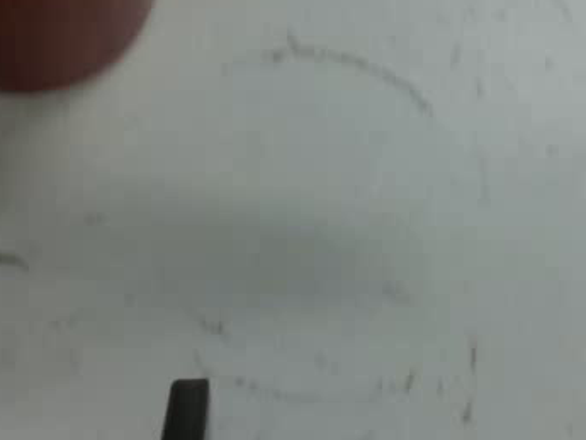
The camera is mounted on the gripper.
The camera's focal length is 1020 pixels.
For this image, determine the depth of the spot at pixel <398, 67>. Measure in millimeters. Number only. -> 341
For this image, determine the depth of the spot at pixel <554, 282>. Measure in millimeters. Number only. -> 330
For this image, determine the depth of the spot at pixel <517, 347>. Measure in millimeters. Number only. -> 324
